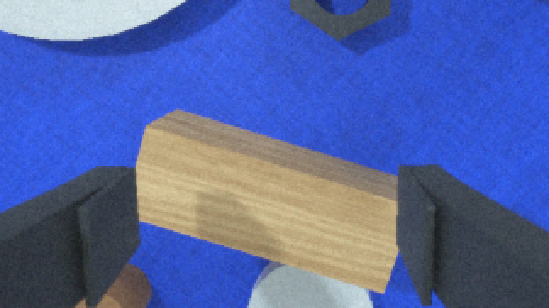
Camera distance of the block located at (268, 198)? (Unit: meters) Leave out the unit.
0.206
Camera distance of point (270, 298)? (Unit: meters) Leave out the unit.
0.247
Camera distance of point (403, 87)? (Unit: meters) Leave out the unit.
0.236
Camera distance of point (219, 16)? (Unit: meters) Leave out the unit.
0.237
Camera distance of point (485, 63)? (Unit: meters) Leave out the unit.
0.231
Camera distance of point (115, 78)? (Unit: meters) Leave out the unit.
0.246
